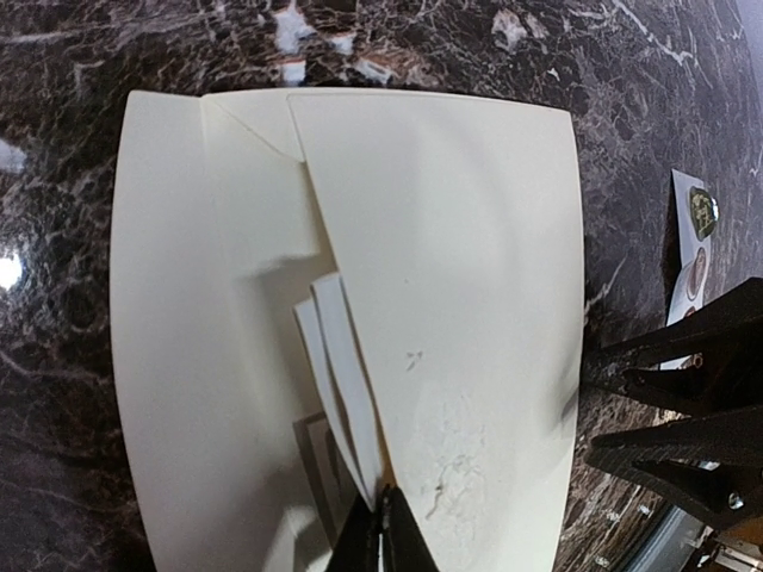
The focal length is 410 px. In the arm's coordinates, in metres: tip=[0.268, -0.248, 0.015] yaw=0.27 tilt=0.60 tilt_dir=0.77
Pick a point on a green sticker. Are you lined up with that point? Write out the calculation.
Green sticker: at (703, 207)
Where the gripper would land if it went straight down: (375, 498)
Offset right in the image ≈ 0.219 m
Offset up in the image ≈ 0.083 m
Image right, in the arm's axes = (cos(yaw), sin(yaw)) = (cos(0.27), sin(0.27)) = (0.964, 0.267)
Image up, in the arm's axes = (-sin(yaw), cos(yaw)) = (-0.267, 0.964)
Move = offset right × image right + offset up × image up = 0.219 × (0.964, 0.267) + 0.083 × (-0.267, 0.964) = (0.189, 0.138) m
New position = tip + move = (0.268, -0.248) + (0.189, 0.138) = (0.457, -0.110) m
Length of the move = √(0.189² + 0.138²) = 0.234 m
Lined up (within 0.02 m)? 0.234 ≥ 0.02, so no
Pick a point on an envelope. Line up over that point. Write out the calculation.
Envelope: at (438, 199)
Where the gripper would land if it went straight down: (375, 498)
Offset right in the image ≈ 0.018 m
Offset up in the image ≈ 0.074 m
Image right, in the arm's axes = (cos(yaw), sin(yaw)) = (cos(0.27), sin(0.27)) = (0.964, 0.267)
Image up, in the arm's axes = (-sin(yaw), cos(yaw)) = (-0.267, 0.964)
Move = offset right × image right + offset up × image up = 0.018 × (0.964, 0.267) + 0.074 × (-0.267, 0.964) = (-0.002, 0.076) m
New position = tip + move = (0.268, -0.248) + (-0.002, 0.076) = (0.266, -0.172) m
Length of the move = √((-0.002)² + 0.076²) = 0.076 m
Already lined up (within 0.02 m)? 0.076 ≥ 0.02, so no
